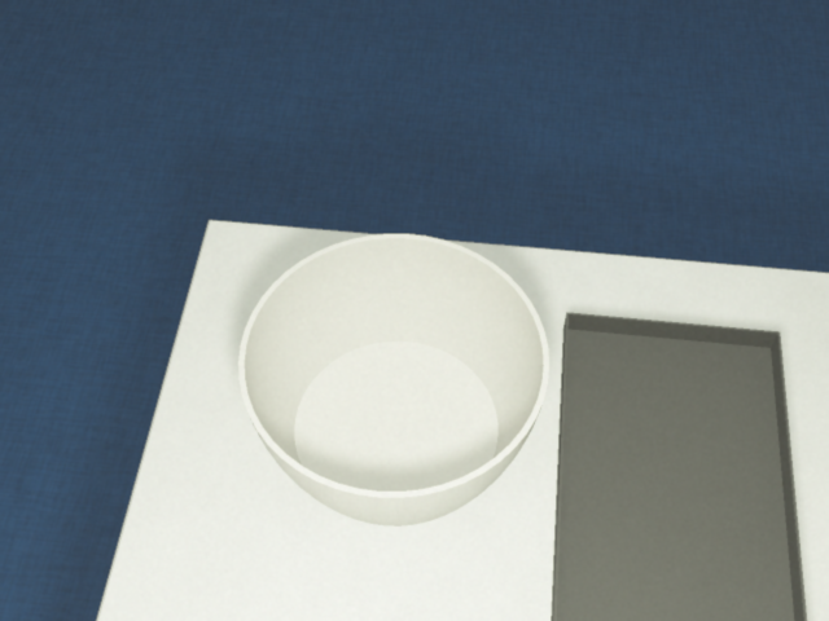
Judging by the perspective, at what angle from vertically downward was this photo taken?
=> 35°
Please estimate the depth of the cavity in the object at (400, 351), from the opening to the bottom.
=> 9.4 cm
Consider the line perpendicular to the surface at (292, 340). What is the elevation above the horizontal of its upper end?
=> 15°
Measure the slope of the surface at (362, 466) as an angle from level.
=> 0°
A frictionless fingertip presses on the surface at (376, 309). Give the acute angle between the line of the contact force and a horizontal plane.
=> 18°
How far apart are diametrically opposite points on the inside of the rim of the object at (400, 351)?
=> 18.7 cm
